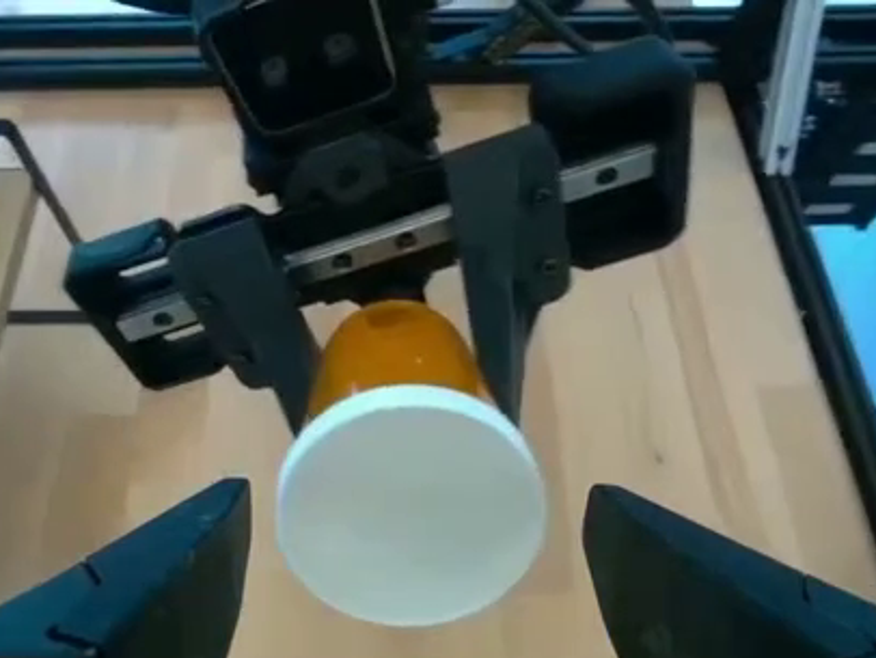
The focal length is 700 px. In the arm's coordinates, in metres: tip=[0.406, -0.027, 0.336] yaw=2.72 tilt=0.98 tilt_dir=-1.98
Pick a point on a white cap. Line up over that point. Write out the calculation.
White cap: pixel (411, 508)
Where the gripper would land: (419, 538)
Gap right in the picture ~ -0.002 m
Gap up in the picture ~ 0.004 m
Picture right, in the arm's axes = (cos(yaw), sin(yaw)) = (cos(2.72), sin(2.72)) = (-0.912, 0.409)
Picture up, in the arm's axes = (-sin(yaw), cos(yaw)) = (-0.409, -0.912)
Move = gap right * picture right + gap up * picture up = -0.002 * (-0.912, 0.409) + 0.004 * (-0.409, -0.912) = (0.000, -0.004) m
Target = tip + move = (0.406, -0.027) + (0.000, -0.004) = (0.406, -0.031) m
Length of the move = sqrt(0.000**2 + (-0.004)**2) = 0.004 m
Lined up to begin with (within 0.02 m)? 0.004 < 0.02, so yes
